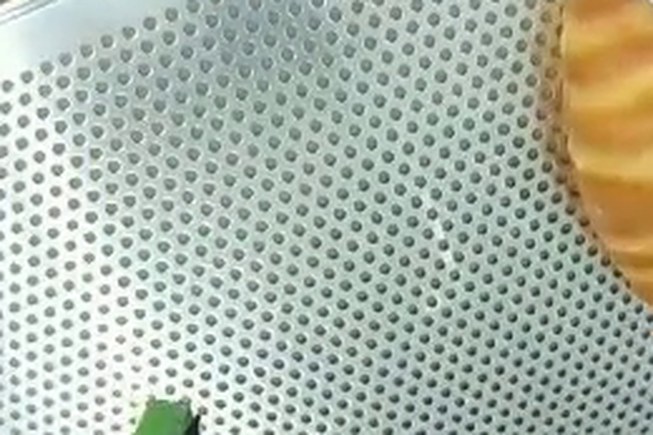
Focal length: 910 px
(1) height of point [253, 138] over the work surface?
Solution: 0.0 cm
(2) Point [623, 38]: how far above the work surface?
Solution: 3.5 cm
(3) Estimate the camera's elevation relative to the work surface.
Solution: 31.8 cm
